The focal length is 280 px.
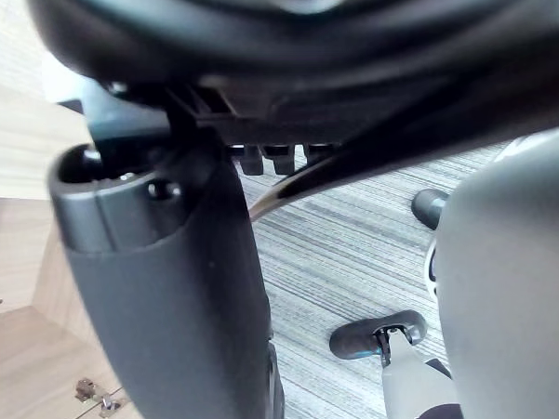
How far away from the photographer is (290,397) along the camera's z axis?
23.82 inches

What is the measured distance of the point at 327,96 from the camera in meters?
0.053

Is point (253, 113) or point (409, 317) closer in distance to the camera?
point (253, 113)

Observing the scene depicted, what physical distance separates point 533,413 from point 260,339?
0.217ft

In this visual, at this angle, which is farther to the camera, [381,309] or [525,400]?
[381,309]

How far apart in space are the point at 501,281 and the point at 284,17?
69mm

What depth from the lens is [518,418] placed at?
0.061 meters

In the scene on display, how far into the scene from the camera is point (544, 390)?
0.055m

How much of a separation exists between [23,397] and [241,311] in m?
0.671

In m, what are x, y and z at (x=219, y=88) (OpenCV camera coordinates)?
(-0.011, -0.022, 0.052)

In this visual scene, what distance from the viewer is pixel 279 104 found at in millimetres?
57

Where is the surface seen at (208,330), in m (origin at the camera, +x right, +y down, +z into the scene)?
(-0.015, 0.026, 0.060)

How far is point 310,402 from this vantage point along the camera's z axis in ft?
1.947

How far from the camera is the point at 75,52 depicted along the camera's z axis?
45mm

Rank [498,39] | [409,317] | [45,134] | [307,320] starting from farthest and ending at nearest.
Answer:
1. [307,320]
2. [409,317]
3. [45,134]
4. [498,39]

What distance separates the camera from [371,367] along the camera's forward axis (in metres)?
0.559

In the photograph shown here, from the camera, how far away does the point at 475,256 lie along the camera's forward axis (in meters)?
0.069

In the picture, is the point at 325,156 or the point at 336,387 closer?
the point at 325,156

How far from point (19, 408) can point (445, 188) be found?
840 mm

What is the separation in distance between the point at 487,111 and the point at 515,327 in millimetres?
47

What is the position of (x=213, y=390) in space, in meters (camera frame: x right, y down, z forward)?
(-0.016, 0.043, 0.066)

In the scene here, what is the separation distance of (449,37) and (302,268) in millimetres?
577

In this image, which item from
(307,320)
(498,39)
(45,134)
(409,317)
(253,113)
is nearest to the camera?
(498,39)
